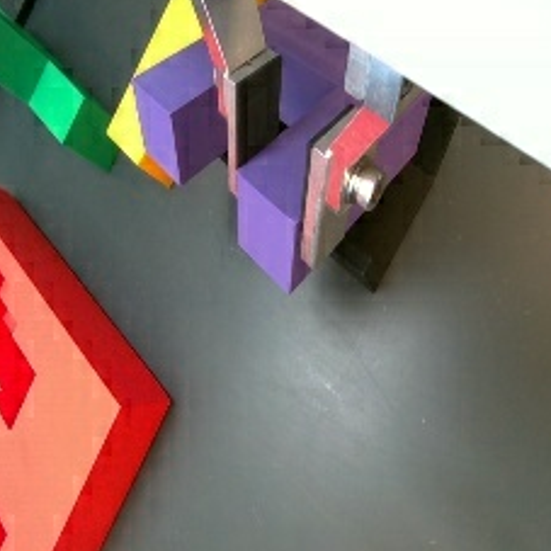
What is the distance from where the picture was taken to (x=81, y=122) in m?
0.268

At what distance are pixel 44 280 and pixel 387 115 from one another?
24.4 centimetres

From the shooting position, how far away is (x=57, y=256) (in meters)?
0.303

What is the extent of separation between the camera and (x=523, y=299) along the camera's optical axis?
0.198 m

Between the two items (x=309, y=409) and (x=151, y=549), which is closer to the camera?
(x=309, y=409)

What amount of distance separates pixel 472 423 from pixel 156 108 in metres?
0.199

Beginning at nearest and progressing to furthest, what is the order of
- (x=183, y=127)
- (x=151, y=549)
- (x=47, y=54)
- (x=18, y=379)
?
1. (x=183, y=127)
2. (x=151, y=549)
3. (x=18, y=379)
4. (x=47, y=54)

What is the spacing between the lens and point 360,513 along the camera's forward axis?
8.26 inches

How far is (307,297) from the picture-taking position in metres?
0.236

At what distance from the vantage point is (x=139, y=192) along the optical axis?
0.957ft

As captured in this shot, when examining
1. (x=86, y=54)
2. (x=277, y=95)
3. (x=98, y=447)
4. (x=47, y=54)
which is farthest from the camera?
(x=86, y=54)

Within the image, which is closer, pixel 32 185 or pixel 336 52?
pixel 336 52

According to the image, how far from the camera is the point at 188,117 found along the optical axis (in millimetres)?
186

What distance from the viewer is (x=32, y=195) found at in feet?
1.092

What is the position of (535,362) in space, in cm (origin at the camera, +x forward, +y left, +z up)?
(19.3, -12.9, -3.3)

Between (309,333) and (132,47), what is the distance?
236mm

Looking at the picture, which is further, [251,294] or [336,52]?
[251,294]

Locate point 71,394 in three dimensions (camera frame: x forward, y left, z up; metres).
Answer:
(0.220, 0.122, -0.053)

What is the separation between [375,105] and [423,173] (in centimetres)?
11.4

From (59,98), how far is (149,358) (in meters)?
0.157

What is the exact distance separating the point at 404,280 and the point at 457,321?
3.2 centimetres

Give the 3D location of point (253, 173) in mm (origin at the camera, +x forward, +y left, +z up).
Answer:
(157, 9, 31)

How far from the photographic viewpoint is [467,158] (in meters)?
0.216
